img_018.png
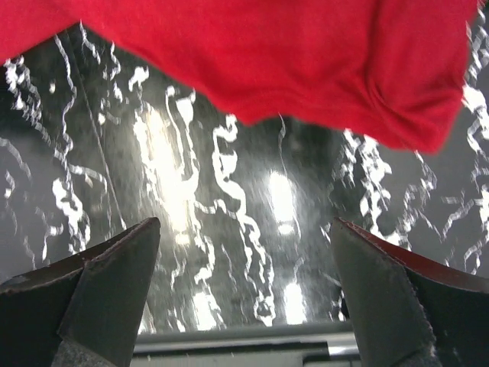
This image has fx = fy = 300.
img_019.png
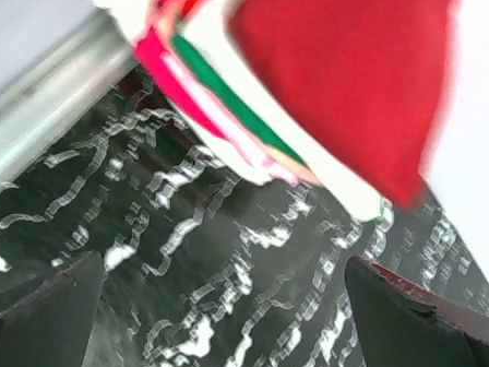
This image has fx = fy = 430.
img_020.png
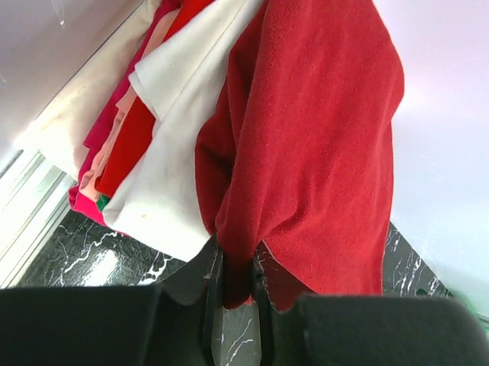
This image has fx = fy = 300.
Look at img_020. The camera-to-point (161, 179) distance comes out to 165 mm.
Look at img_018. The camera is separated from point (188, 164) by 285 mm.
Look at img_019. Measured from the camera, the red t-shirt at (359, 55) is 326 mm away.
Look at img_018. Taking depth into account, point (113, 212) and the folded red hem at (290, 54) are 228 mm apart.
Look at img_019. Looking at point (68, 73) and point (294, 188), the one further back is point (294, 188).
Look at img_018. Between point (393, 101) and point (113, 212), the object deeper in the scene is point (113, 212).
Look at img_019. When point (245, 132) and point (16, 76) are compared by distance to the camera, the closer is point (16, 76).
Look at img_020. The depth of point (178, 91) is 159 mm.
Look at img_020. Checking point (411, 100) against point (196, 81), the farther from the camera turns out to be point (411, 100).
